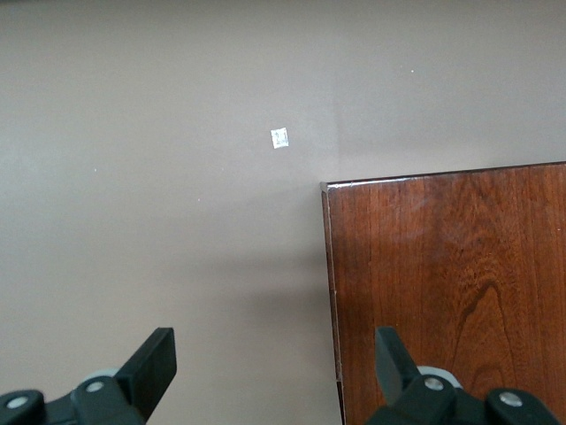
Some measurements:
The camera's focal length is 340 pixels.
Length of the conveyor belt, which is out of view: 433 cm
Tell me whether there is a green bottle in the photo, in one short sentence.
No, there is no green bottle in the photo.

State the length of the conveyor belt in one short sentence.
The conveyor belt is 433 cm long.

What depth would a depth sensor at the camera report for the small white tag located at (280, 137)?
Its depth is about 21.5 in.

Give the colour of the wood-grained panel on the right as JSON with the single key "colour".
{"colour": "reddish brown"}

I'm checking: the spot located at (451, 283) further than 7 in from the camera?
yes

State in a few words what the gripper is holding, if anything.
Nothing, it's empty.

